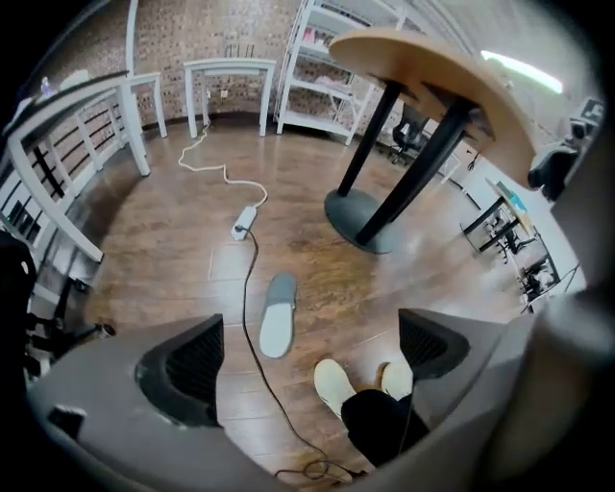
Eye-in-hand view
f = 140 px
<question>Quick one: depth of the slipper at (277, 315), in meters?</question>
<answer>About 0.53 m.</answer>
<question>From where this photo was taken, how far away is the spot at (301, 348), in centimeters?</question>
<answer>About 52 cm.</answer>
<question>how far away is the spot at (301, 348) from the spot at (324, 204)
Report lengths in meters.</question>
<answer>About 0.89 m.</answer>
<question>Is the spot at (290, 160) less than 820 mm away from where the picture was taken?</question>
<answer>No.</answer>
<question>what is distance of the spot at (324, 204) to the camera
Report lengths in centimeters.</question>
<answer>About 103 cm.</answer>
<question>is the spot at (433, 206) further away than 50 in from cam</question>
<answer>Yes.</answer>
